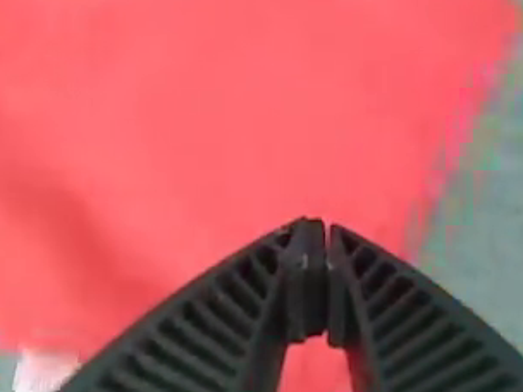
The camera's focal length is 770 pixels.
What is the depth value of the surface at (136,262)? About 25.4 cm.
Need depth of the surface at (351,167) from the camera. About 23.9 cm.
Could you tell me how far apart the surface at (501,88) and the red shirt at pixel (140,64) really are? About 10.9 cm.
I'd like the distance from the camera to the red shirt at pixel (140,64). About 23.4 cm.
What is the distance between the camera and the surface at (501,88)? About 22.8 cm.
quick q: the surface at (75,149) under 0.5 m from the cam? Yes.
